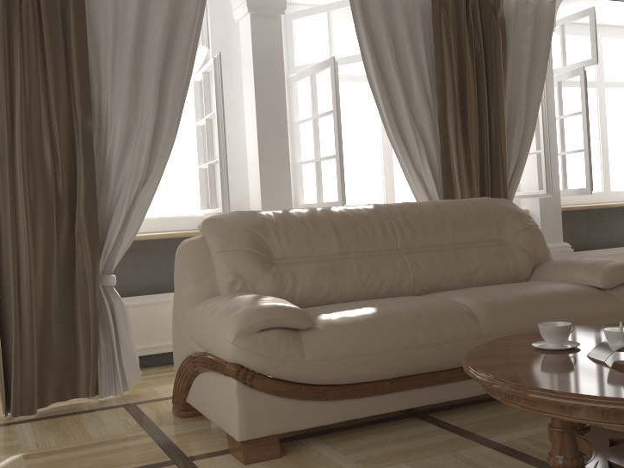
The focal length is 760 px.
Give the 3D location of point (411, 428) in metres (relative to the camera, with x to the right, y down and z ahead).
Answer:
(0.39, 0.76, 3.01)

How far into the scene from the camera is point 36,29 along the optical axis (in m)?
3.65

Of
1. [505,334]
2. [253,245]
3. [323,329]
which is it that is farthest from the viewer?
[253,245]

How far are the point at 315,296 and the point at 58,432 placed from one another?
124cm

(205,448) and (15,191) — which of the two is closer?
(205,448)

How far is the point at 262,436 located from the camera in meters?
2.75

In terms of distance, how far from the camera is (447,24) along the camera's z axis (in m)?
4.57

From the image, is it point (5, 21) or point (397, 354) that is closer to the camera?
point (397, 354)

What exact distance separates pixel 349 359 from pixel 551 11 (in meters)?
3.25

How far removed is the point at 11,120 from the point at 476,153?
2.68 meters

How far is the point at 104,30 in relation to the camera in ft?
12.6

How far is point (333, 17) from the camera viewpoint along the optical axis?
17.3 ft

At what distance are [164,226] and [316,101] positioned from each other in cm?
124

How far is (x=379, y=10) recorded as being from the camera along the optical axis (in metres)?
4.46

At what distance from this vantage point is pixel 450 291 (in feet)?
11.4

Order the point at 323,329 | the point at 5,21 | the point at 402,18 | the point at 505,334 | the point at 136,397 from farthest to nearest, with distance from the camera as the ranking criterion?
the point at 402,18, the point at 136,397, the point at 5,21, the point at 505,334, the point at 323,329

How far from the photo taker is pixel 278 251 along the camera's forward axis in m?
3.41

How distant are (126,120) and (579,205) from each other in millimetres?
3822

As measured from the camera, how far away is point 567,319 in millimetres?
3265

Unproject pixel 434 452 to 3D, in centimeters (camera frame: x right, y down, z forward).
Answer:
(43, 77, 271)

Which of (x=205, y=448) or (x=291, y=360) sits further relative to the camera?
(x=205, y=448)

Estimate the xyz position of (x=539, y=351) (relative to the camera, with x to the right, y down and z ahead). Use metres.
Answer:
(0.72, 0.37, 2.40)

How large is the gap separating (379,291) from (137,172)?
4.56 feet
